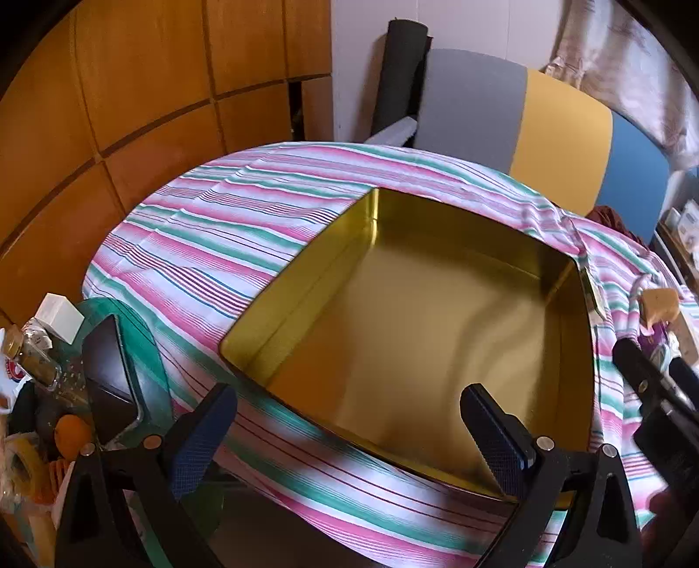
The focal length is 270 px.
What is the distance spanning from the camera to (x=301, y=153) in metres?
0.52

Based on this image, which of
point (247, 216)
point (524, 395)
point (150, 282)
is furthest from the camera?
point (247, 216)

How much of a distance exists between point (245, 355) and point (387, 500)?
0.519 ft

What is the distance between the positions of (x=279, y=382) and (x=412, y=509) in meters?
0.15

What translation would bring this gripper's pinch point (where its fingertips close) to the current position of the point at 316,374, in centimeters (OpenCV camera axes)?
(-2.5, 2.2, 8.7)

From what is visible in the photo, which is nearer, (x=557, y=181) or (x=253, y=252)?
(x=253, y=252)

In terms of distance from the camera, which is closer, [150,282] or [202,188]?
[150,282]

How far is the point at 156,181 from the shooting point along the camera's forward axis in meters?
0.51

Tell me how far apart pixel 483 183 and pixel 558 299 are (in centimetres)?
28.3

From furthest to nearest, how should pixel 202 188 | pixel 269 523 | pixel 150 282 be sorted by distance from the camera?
pixel 202 188, pixel 150 282, pixel 269 523

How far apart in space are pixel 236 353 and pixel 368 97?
4.488 ft

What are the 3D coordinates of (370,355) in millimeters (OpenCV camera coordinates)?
(20, 43, 227)

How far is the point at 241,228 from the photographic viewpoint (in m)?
0.35

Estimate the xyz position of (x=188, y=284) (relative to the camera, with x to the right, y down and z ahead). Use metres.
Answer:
(-0.190, -0.026, 0.282)

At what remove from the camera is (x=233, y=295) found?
10.69 inches

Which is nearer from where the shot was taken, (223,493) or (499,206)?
(223,493)

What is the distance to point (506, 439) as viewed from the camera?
6.7 centimetres

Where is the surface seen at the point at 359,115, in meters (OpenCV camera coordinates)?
(0.062, -0.976, 1.123)

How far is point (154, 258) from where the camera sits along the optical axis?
319mm

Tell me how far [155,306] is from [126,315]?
0.06 meters

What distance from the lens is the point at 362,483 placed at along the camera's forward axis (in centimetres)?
16.1

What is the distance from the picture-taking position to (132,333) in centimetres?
24.7

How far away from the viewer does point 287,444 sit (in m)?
0.18

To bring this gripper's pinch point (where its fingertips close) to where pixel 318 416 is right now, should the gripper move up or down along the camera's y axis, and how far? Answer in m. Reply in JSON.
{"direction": "down", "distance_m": 0.051}

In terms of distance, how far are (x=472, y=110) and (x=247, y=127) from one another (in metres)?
0.79

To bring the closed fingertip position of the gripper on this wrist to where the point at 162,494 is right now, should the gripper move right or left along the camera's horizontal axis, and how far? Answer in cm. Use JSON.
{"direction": "left", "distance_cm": 4.6}

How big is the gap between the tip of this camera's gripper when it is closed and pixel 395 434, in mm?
90
